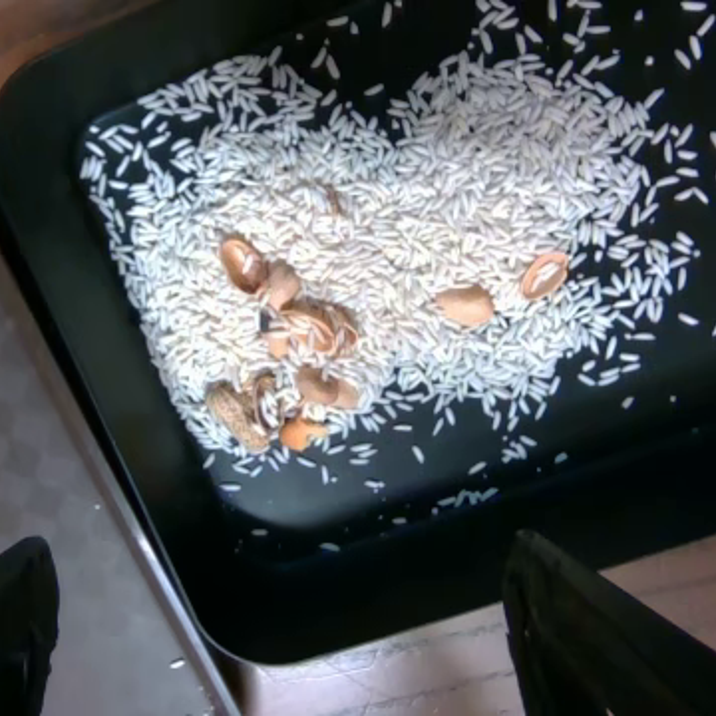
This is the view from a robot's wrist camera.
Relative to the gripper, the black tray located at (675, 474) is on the right.
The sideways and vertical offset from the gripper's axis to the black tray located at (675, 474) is 132 mm to the right and 51 mm down.
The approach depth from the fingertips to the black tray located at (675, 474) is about 103 mm.
